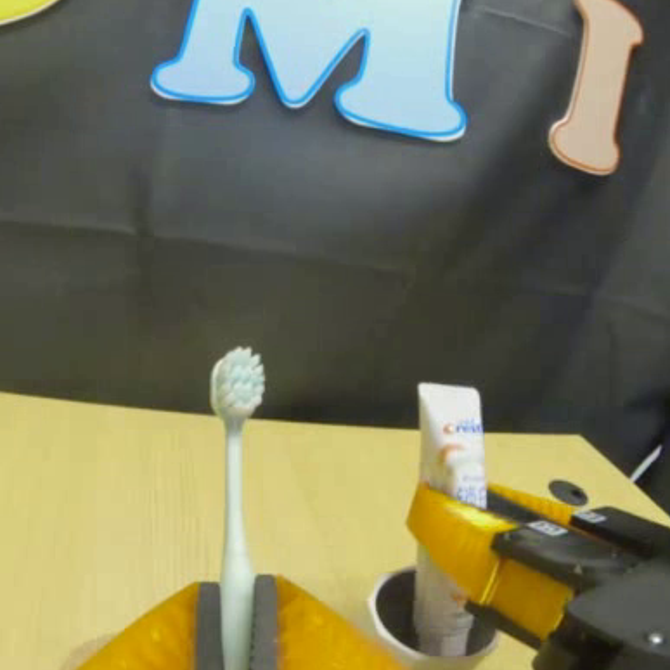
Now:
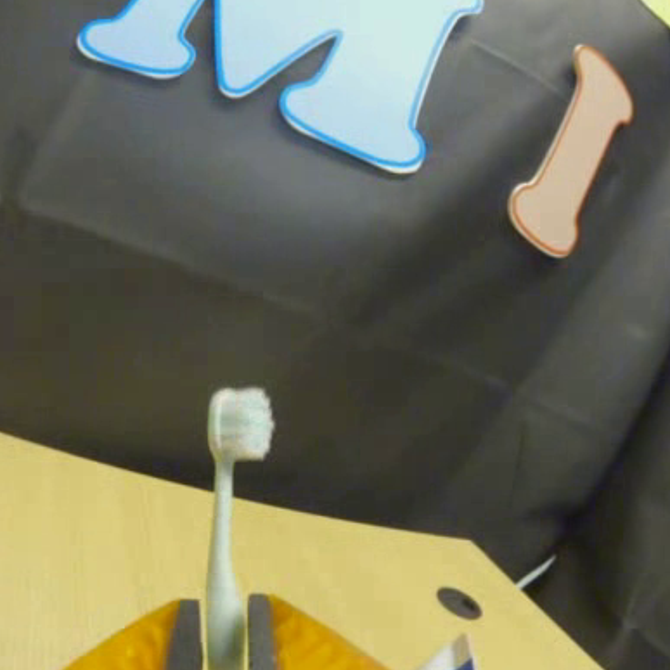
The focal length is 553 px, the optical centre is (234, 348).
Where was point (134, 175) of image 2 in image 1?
[236, 189]
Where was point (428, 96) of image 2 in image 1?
[456, 68]
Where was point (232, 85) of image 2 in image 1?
[293, 97]
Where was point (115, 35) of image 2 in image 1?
[181, 74]
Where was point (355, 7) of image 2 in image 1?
[373, 3]
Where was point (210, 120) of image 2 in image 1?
[282, 130]
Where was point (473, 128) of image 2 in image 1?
[502, 86]
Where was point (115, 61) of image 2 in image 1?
[189, 97]
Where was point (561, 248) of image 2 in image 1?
[606, 167]
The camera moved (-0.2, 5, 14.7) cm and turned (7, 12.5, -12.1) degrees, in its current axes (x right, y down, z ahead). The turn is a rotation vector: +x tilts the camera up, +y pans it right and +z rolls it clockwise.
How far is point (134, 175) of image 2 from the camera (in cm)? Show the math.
Match in image 1: (236, 189)
Lens distortion: too large to triangulate
Depth by eye ~ 56.2 cm
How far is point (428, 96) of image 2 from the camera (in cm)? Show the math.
Match in image 1: (456, 68)
Lens distortion: too large to triangulate
Depth by eye ~ 57.4 cm
